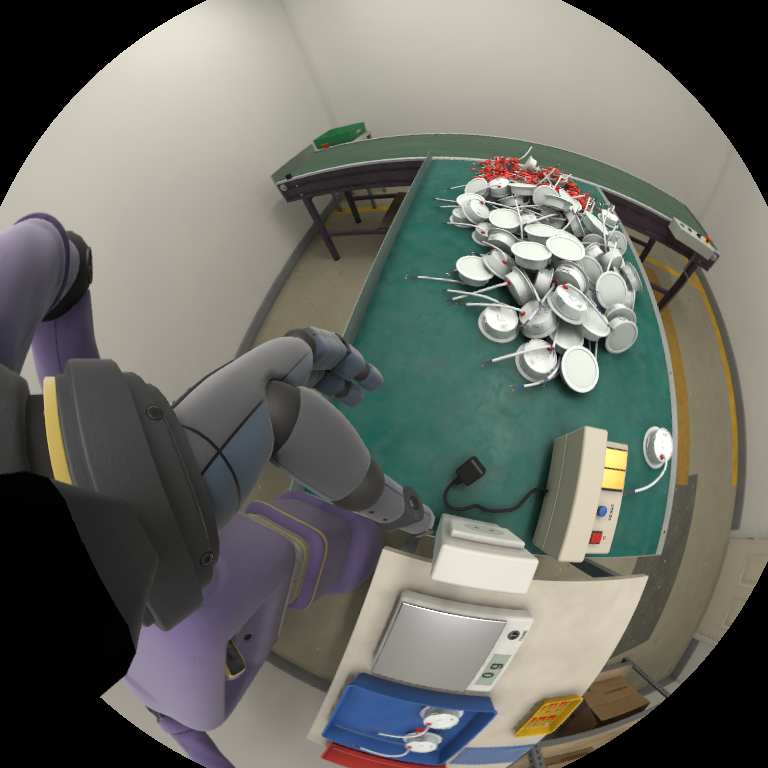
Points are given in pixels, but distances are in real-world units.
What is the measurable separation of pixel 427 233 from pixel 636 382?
0.657m

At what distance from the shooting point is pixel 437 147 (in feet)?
2.978

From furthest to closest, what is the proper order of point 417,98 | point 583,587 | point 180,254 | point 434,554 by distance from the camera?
point 417,98, point 180,254, point 583,587, point 434,554

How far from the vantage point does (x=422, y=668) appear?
23.3 centimetres

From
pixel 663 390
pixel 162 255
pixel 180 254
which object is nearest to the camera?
pixel 663 390

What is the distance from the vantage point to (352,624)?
2.902ft

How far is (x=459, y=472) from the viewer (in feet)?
1.232

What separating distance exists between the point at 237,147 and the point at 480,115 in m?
1.960

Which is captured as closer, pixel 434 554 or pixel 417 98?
pixel 434 554

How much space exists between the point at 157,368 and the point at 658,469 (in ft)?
6.346

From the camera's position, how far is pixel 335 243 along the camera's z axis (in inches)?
73.15

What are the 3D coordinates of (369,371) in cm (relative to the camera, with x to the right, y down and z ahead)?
(-1.0, -0.8, 17.2)

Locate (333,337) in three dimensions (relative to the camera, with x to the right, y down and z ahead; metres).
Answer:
(-0.029, -0.026, 0.141)

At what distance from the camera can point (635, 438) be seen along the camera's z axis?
0.328 meters

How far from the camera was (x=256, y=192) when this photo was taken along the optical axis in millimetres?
1246

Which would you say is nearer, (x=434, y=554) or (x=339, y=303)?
(x=434, y=554)

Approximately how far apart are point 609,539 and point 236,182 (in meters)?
2.176

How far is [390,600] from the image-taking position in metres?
0.342

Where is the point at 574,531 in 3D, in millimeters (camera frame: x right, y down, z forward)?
(247, 192, 226)

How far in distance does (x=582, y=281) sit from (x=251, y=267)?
5.915ft

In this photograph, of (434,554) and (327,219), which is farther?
(327,219)

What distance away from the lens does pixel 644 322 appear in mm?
392

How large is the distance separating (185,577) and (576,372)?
20.81 inches
